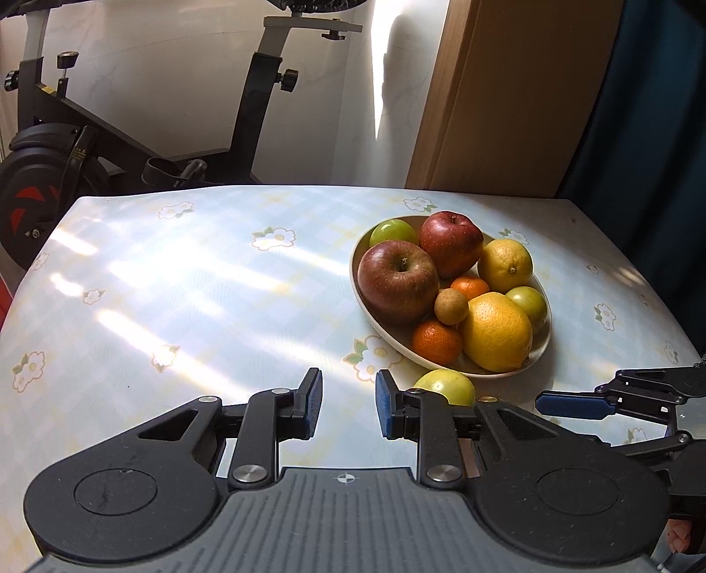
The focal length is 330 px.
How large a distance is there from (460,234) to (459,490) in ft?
0.762

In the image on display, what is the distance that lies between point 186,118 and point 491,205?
2.952ft

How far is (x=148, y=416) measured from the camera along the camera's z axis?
18.0 cm

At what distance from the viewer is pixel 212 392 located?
202 millimetres

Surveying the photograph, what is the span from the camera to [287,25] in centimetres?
46.0

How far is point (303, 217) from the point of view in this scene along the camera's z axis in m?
0.347

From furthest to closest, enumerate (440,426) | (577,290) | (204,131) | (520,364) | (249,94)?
(204,131)
(249,94)
(577,290)
(520,364)
(440,426)

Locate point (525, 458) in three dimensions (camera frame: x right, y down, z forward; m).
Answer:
(0.040, 0.036, 0.060)

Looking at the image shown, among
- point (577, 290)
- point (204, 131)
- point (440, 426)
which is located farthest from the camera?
point (204, 131)

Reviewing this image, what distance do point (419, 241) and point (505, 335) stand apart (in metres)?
0.115

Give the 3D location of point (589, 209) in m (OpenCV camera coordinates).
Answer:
(0.484, -0.175, 0.510)

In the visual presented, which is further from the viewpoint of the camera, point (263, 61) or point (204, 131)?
point (204, 131)

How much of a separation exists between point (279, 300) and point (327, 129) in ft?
2.740

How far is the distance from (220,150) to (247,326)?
58.8 cm

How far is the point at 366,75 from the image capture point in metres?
0.653

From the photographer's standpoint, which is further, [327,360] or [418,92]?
[418,92]

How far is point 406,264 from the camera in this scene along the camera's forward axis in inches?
9.08

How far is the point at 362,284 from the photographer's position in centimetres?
23.5

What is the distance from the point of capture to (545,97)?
373 millimetres

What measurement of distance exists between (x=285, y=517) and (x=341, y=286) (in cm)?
24.1

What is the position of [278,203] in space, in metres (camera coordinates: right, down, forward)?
(-0.079, -0.107, 0.363)

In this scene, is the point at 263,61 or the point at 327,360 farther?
the point at 263,61

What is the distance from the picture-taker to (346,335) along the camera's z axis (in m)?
0.249
